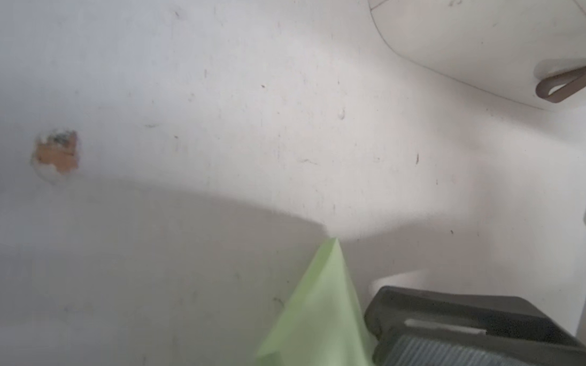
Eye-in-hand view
Tell me the distance from the camera to pixel [30, 328]. No need to be exact.
=> About 10 cm from the camera.
Pixel [541, 261] vs pixel [259, 181]: how much deeper into the scene is the first? No need to be exact.
=> 13 cm.
How far apart, point to point, are pixel [495, 179] and pixel [97, 361]? No need to be exact.
=> Just about 23 cm.
Depth to pixel [54, 196], please. No need to be exact.
=> It's about 10 cm away.
At what distance from the camera does pixel [329, 265] appear? No need to be exact.
=> 12 cm.
Pick the nearer of pixel [495, 179] and pixel [97, 361].
=> Pixel [97, 361] is closer to the camera.
Pixel [259, 181] to pixel [329, 265], how far? No need to be exact.
=> They're about 4 cm apart.
